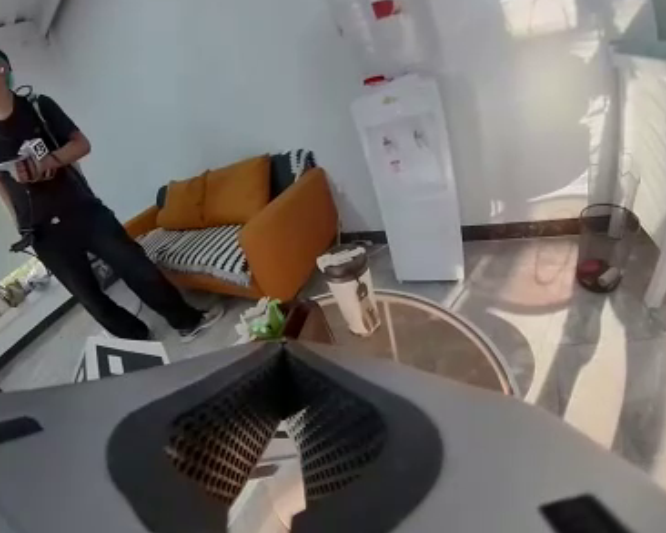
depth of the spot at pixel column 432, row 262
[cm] about 120.3 cm
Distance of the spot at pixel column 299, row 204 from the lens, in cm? about 127.0 cm
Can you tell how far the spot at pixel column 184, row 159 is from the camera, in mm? about 1751 mm
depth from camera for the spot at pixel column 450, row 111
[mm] about 1026 mm
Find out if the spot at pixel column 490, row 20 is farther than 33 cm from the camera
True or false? true
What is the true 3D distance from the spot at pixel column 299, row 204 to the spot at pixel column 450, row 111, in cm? about 80.0 cm
